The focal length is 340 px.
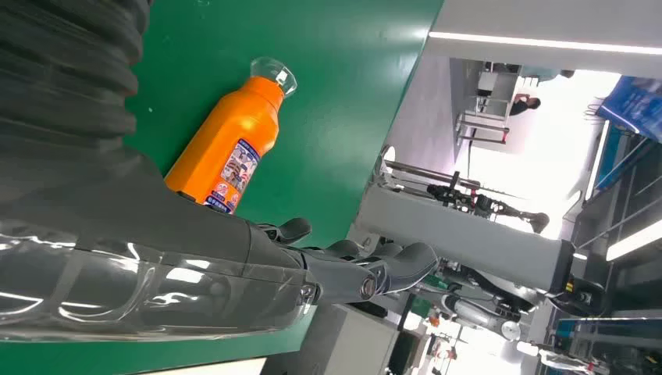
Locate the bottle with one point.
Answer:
[226, 153]

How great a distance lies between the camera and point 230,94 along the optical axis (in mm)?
391
